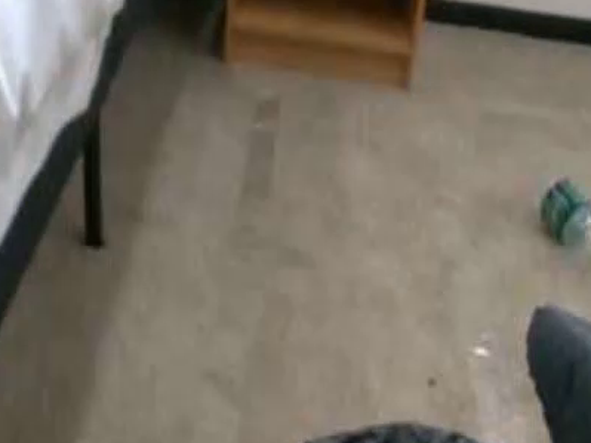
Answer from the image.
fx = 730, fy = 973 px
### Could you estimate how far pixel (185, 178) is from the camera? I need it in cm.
120.2

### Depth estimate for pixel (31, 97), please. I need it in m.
0.420

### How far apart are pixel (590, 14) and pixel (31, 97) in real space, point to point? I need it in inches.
68.9

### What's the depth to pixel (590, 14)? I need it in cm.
191.6

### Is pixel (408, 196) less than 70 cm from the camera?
nope

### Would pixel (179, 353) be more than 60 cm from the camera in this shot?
yep

